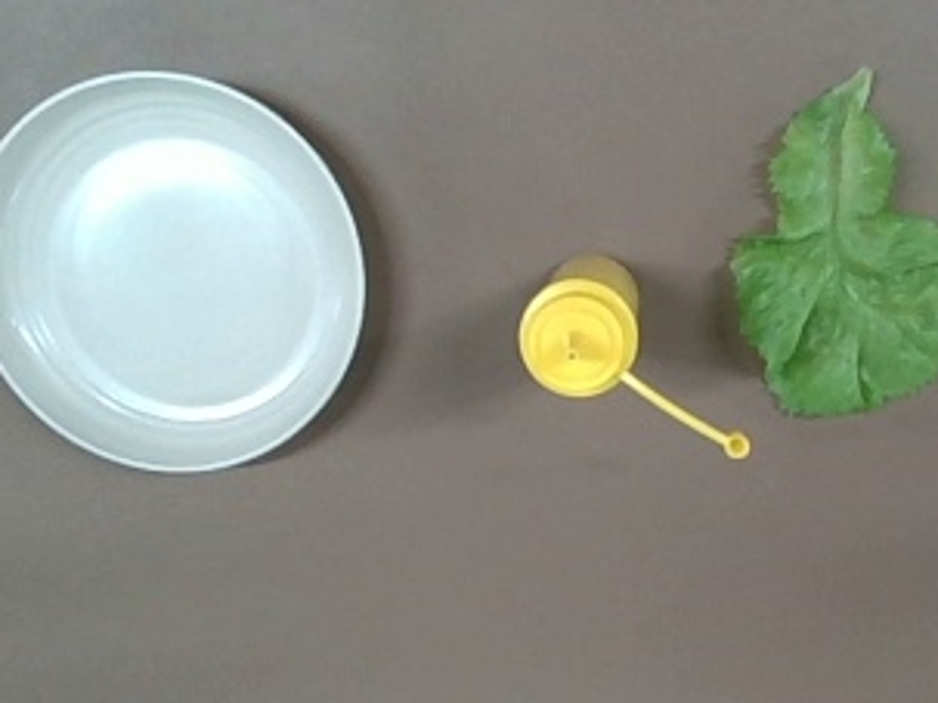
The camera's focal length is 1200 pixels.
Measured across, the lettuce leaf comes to 10 cm.
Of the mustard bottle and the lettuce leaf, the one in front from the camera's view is the mustard bottle.
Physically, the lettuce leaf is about 14 cm in length.
